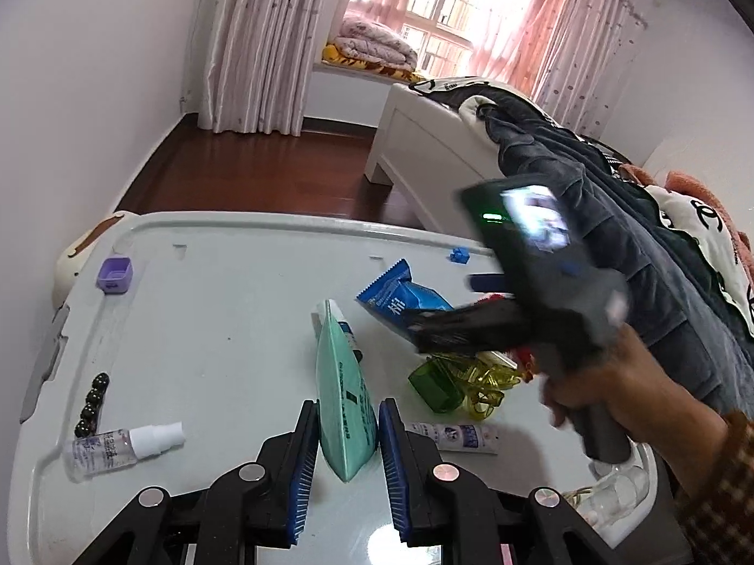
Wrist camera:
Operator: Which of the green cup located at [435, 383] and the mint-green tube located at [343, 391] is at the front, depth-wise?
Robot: The mint-green tube
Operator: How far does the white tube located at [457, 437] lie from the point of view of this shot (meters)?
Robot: Approx. 0.24 m
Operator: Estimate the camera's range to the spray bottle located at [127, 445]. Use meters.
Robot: Approx. 0.18 m
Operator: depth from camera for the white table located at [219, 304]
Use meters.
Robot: Approx. 0.29 m
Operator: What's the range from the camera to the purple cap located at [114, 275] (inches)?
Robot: Approx. 10 in
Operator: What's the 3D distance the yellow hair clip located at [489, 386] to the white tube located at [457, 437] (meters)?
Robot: Approx. 0.06 m
